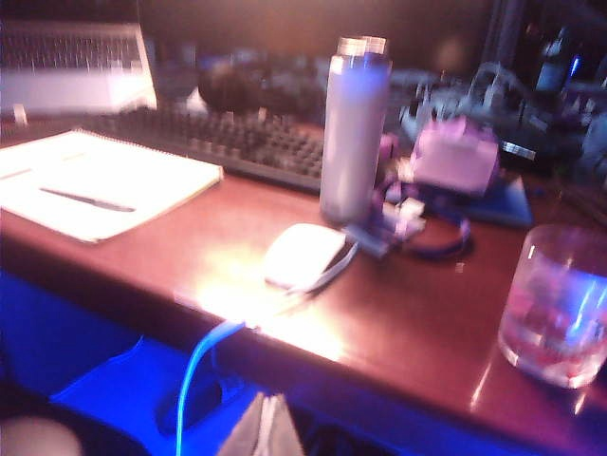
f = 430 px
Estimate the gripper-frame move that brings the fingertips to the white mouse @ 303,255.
Left: 1 mm, then down: 154 mm, then forward: 302 mm
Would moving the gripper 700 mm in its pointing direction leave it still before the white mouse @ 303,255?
No
